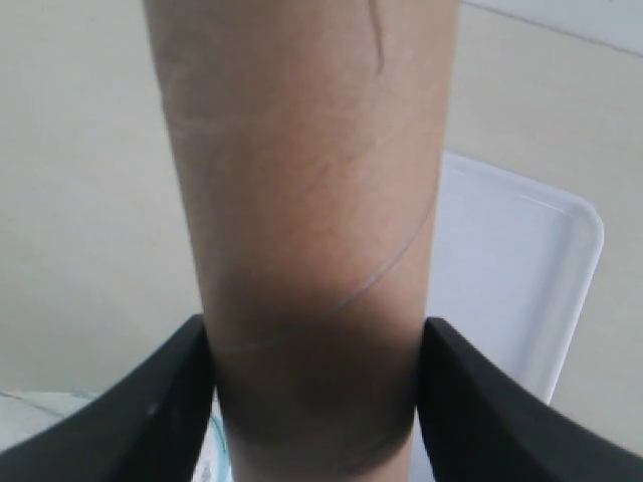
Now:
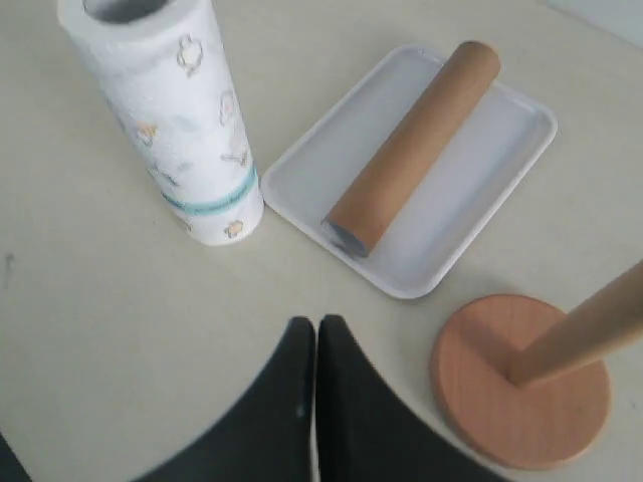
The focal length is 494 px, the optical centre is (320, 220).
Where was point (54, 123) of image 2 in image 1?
out of view
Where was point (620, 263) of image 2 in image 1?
out of view
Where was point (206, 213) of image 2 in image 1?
out of view
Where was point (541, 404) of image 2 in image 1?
out of view
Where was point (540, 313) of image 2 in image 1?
out of view
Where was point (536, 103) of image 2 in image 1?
[564, 190]
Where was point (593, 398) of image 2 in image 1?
out of view
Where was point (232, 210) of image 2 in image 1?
out of view
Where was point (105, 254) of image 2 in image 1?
out of view
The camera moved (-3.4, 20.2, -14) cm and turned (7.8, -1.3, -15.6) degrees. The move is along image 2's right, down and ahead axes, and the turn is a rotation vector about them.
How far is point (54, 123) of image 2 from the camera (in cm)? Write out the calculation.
Same point in image 1: out of view, so can't triangulate
Estimated depth ≈ 55.5 cm
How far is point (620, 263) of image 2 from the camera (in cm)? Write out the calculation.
Same point in image 1: out of view, so can't triangulate
Estimated depth ≈ 43.4 cm
